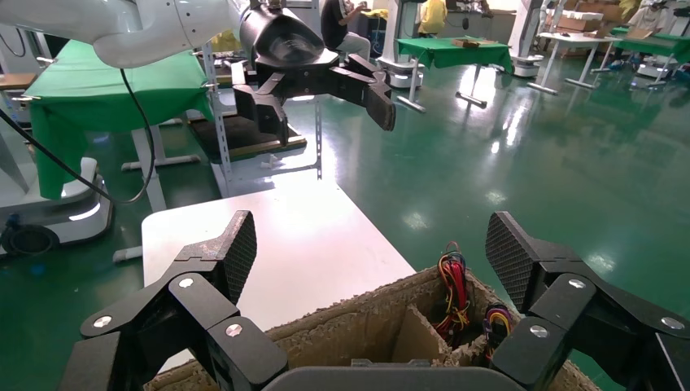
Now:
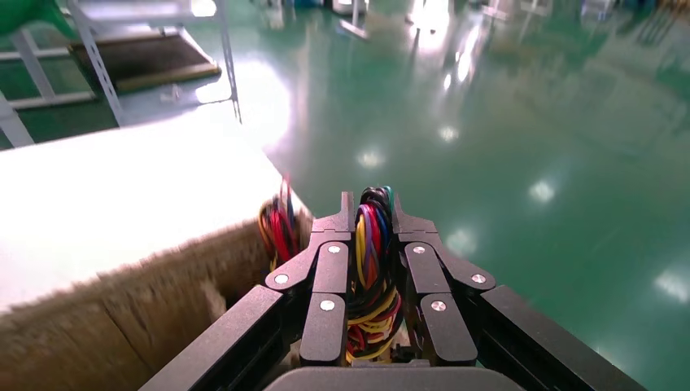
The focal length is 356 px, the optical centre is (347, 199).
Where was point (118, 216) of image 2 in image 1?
[267, 262]
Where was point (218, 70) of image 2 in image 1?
[305, 142]
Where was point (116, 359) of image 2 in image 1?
[349, 351]
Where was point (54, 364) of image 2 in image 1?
[328, 347]
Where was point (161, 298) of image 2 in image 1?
[381, 314]
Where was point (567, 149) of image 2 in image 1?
[626, 217]
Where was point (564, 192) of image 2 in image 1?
[626, 259]
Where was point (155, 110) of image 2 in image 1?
[255, 174]
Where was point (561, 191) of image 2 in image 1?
[623, 258]
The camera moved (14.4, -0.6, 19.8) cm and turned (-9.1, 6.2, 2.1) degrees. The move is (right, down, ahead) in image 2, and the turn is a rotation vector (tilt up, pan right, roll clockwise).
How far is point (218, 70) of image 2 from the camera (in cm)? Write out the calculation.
In image 1: (305, 142)
Lens distortion: small
Without the rotation = (305, 142) rotated by (9.1, -6.2, -2.1) degrees = (259, 83)
Parallax in x = 259 - 218 = 41 px
Pixels from centre = 259 - 347 = -88 px
Depth = (focal length * move right - pixels from centre * move ahead) / parallax = (356 * 14.4 - (-88) * 19.8) / 41 = (5126.4 - (-1742.4)) / 41 = 6868.8 / 41 = 167.5 cm
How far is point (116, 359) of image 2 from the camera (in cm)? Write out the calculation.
In image 1: (349, 351)
Lens distortion: small
Without the rotation = (349, 351) rotated by (9.1, -6.2, -2.1) degrees = (315, 289)
Parallax in x = 315 - 116 = 199 px
Pixels from centre = 315 - 347 = -32 px
Depth = (focal length * move right - pixels from centre * move ahead) / parallax = (356 * 14.4 - (-32) * 19.8) / 199 = (5126.4 - (-633.6)) / 199 = 5760 / 199 = 28.9 cm
